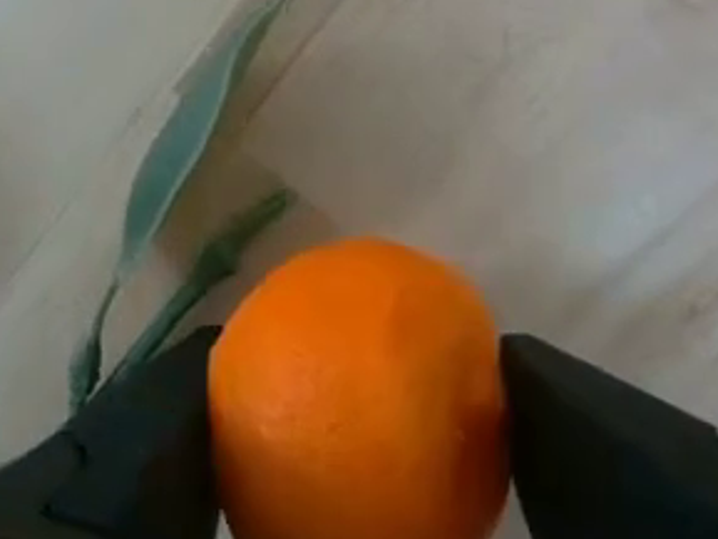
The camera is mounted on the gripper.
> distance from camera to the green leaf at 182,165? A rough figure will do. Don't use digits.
one hundred fifteen millimetres
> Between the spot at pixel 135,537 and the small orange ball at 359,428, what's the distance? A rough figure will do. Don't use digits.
twenty-five millimetres
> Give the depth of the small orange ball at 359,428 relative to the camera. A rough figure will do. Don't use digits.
eighty-one millimetres
